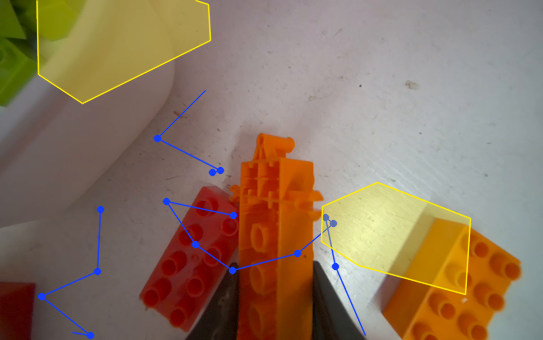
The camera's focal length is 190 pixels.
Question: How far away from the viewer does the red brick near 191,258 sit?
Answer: 9.9 centimeters

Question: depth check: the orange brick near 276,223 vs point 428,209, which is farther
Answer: point 428,209

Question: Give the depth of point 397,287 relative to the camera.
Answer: 11.4 centimeters

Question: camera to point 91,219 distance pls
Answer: 12.2 centimeters

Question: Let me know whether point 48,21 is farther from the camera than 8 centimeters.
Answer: yes

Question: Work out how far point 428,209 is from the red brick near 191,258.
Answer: 14.0 centimeters

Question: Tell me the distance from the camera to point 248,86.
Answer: 12.6 centimeters

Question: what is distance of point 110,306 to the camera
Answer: 11.8 centimeters

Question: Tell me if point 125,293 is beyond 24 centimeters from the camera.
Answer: no

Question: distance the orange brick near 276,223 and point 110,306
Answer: 12.5 centimeters

